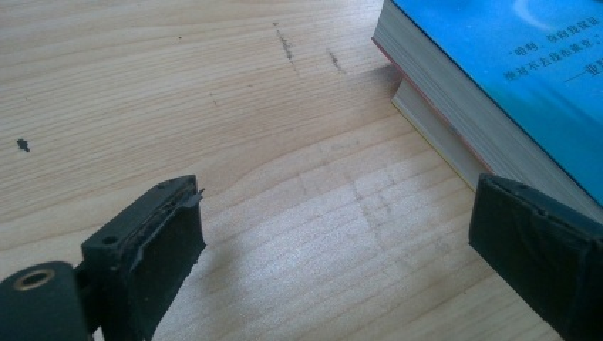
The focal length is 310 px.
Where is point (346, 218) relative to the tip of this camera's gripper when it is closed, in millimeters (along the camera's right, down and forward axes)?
(8, 11, 7)

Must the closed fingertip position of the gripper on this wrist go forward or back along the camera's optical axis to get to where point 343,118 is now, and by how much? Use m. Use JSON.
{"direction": "forward", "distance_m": 0.028}

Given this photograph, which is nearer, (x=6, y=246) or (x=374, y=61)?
(x=6, y=246)

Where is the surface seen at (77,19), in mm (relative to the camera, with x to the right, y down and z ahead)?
(-127, -86, 173)

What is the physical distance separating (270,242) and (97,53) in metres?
0.136

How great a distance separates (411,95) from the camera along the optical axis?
13.3 centimetres

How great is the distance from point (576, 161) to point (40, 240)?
18.3cm

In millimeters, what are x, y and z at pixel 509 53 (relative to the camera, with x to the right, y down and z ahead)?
(75, -42, 110)

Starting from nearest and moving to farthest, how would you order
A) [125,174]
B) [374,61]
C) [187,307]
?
[187,307]
[125,174]
[374,61]

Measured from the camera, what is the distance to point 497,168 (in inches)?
4.25

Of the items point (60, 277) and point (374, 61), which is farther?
point (374, 61)

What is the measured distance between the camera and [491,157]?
10.8 centimetres

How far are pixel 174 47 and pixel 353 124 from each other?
0.103 meters

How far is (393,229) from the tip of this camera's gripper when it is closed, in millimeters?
30

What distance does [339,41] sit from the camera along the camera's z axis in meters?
0.165

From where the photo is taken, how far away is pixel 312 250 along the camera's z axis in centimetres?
11.4

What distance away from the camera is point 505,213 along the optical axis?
0.247ft

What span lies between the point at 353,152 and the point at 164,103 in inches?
3.56

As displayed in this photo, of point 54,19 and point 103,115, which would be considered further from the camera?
point 54,19

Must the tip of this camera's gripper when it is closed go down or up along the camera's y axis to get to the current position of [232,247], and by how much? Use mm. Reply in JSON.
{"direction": "down", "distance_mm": 21}

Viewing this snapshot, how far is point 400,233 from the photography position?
0.118 meters

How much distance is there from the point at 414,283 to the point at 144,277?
0.088 metres

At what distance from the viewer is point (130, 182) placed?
125 millimetres

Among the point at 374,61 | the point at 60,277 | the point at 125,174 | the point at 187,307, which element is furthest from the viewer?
the point at 374,61

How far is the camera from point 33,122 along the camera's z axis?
0.453 ft

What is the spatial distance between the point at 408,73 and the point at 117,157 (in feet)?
0.420

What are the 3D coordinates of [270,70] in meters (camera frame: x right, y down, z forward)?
(-0.016, -0.050, 0.155)
